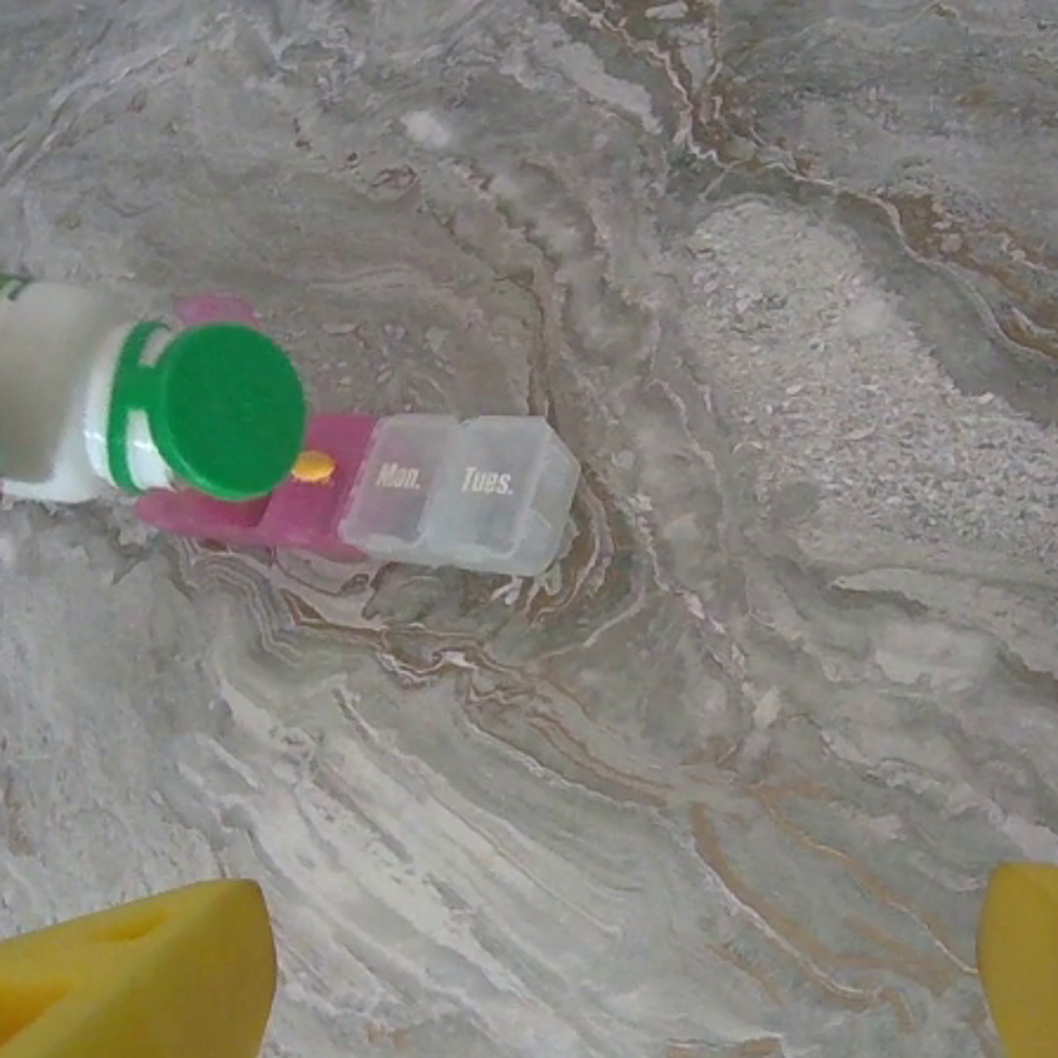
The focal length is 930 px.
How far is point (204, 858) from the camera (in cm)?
25.3
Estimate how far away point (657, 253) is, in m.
0.275
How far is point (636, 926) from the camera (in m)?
0.201
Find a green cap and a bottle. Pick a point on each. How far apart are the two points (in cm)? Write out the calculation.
Green cap: at (220, 400), depth: about 20.8 cm
Bottle: at (95, 400), depth: about 19.9 cm
Offset in the image plane: about 2.4 cm
Depth offset = 20.8 - 19.9 = 0.9 cm
Total distance = sqrt(offset in the image plane^2 + depth offset^2) = sqrt(2.4^2 + 0.9^2) = 2.6 cm
